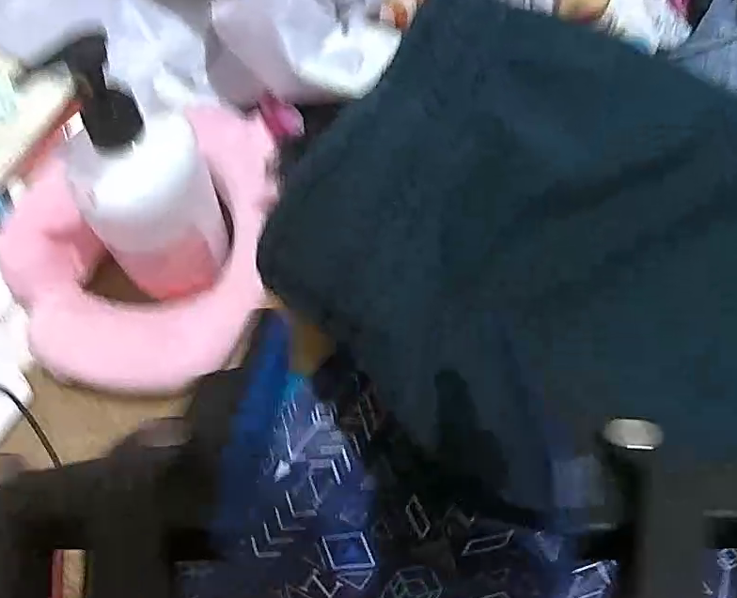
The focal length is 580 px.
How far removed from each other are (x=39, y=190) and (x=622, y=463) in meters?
0.341

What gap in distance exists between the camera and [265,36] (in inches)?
11.53

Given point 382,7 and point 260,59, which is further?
point 382,7

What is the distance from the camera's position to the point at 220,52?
0.352 metres

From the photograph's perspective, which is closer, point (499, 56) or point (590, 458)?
point (590, 458)

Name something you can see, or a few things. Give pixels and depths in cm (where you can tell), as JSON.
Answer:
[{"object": "pink fluffy ring", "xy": [132, 333]}, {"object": "white pump bottle", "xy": [149, 192], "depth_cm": 24.4}]

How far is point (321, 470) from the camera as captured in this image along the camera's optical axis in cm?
16.7

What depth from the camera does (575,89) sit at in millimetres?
205

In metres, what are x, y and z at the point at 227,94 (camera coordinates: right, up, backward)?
(-0.095, 0.133, -0.359)

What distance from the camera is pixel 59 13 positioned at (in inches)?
15.13

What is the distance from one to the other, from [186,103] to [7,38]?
19.4 centimetres

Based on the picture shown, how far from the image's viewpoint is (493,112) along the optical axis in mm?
197

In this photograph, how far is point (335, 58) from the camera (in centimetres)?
31.4

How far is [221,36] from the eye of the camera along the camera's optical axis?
0.319 meters

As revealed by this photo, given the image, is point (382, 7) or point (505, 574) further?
point (382, 7)

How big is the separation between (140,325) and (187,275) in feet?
0.130

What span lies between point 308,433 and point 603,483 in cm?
11.3

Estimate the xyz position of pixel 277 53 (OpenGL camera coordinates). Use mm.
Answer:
(-52, 134, -296)
